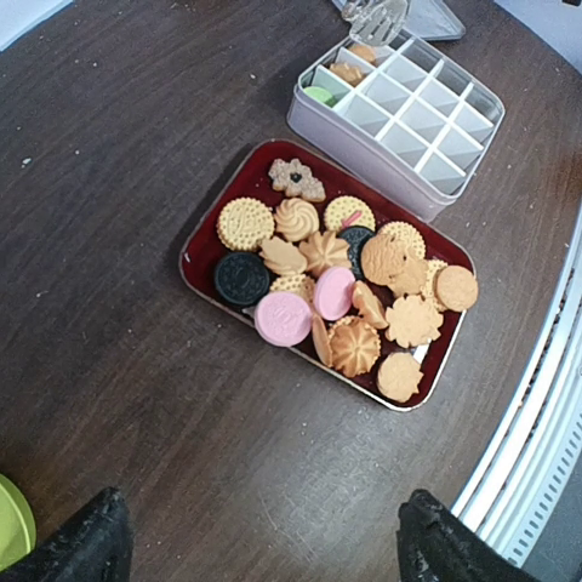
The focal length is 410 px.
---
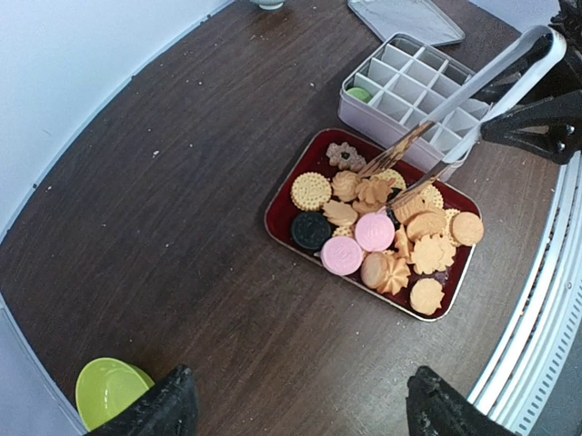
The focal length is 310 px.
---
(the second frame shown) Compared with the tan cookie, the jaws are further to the left in the image.
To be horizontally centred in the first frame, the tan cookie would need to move left.
